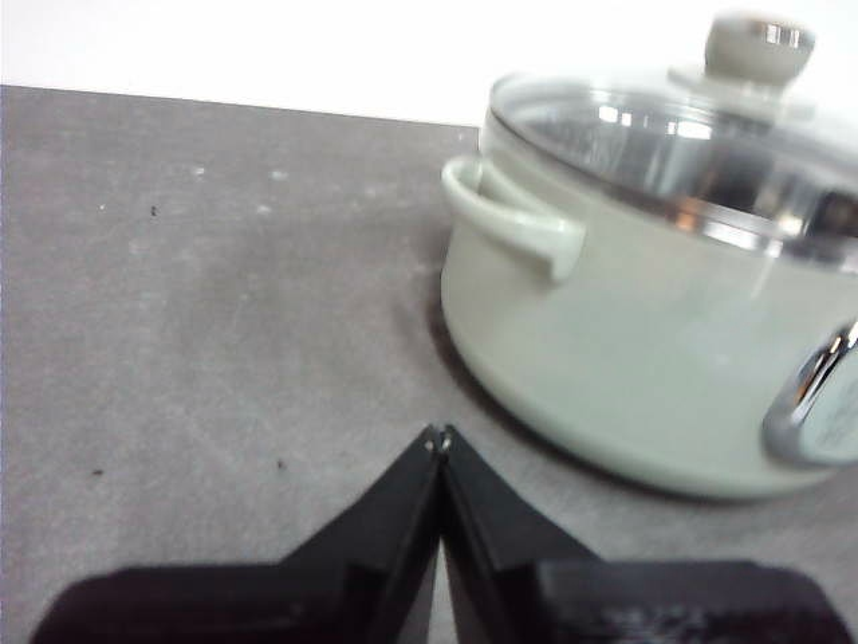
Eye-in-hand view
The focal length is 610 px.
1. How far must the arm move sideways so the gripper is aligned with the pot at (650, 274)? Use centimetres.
My estimate is 8.0 centimetres to the right.
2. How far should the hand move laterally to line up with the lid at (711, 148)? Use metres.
Something like 0.177 metres to the right.
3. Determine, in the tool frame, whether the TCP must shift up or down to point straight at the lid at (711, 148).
Move up.
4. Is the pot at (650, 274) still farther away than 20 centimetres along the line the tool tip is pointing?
No
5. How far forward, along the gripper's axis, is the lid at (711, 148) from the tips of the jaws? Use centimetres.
29.7 centimetres forward.
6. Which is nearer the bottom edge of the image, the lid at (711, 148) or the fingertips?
The fingertips are nearer the bottom of the image than the lid at (711, 148).
